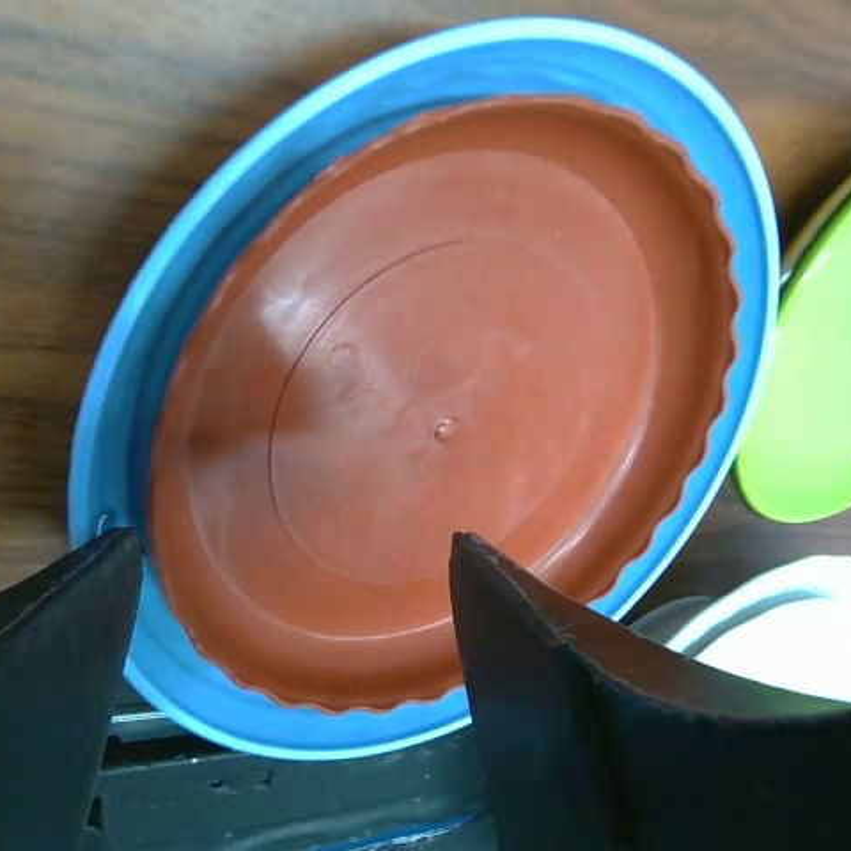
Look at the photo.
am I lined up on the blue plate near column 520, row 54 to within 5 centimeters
no
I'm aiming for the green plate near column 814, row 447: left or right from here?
right
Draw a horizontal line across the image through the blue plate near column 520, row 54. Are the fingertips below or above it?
below
